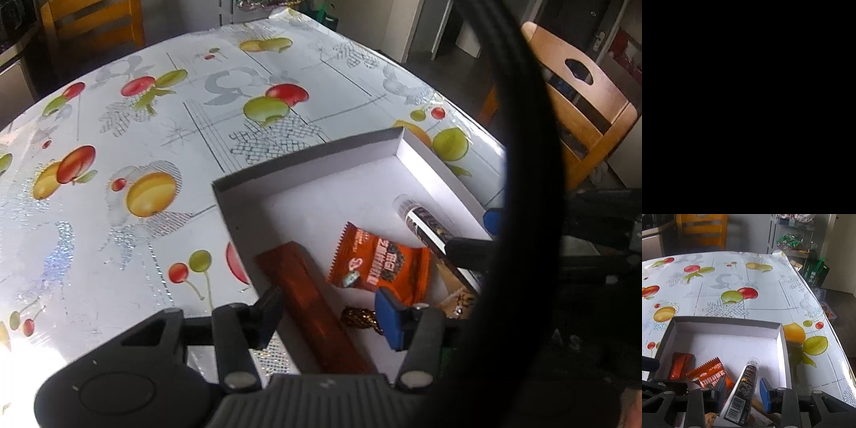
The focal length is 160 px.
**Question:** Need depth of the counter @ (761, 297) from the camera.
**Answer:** 40.2 cm from the camera.

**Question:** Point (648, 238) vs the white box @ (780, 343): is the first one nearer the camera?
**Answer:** nope

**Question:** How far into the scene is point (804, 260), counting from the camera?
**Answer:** About 135.5 cm.

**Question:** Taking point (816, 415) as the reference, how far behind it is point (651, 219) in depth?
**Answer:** My estimate is 90.7 cm.

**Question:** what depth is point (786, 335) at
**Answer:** That's 31.2 cm.

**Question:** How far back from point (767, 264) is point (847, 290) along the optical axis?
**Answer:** My estimate is 145.3 cm.

